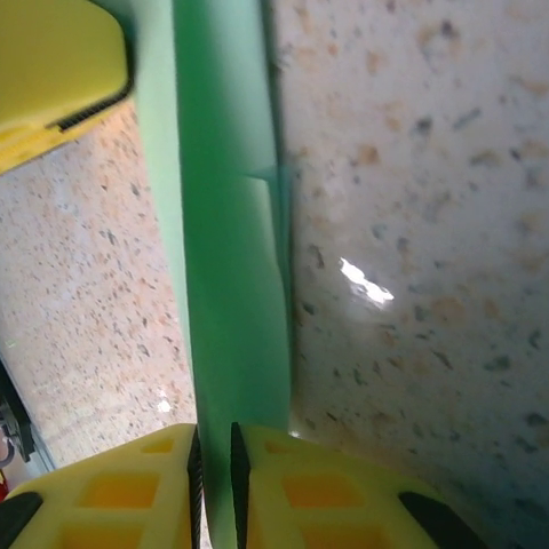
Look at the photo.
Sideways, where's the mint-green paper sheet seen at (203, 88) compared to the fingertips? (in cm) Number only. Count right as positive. -0.3
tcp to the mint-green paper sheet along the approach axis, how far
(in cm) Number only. 1.6
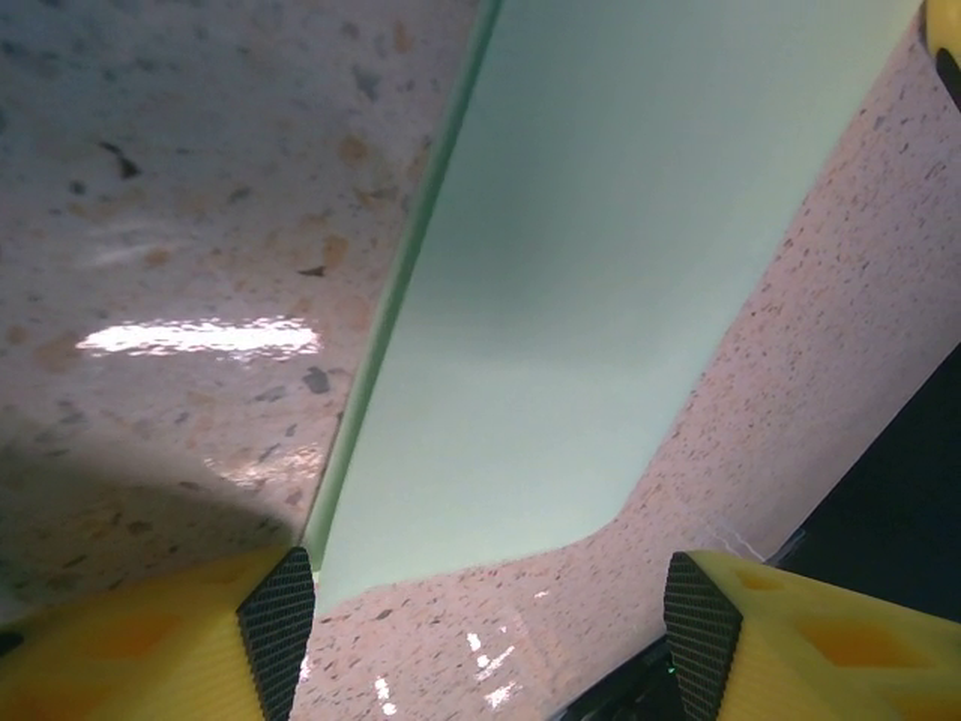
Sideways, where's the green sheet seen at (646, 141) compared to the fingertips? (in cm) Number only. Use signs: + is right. +2.3
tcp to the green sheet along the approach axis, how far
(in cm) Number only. 2.5
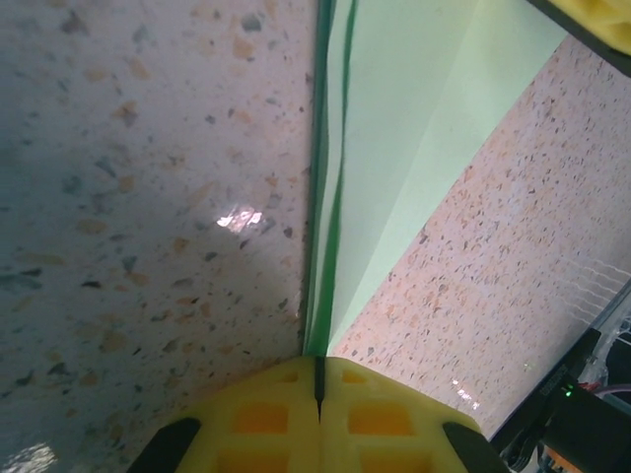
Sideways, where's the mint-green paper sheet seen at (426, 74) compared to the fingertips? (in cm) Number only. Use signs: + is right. +2.2
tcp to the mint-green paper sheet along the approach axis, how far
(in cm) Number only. 2.0
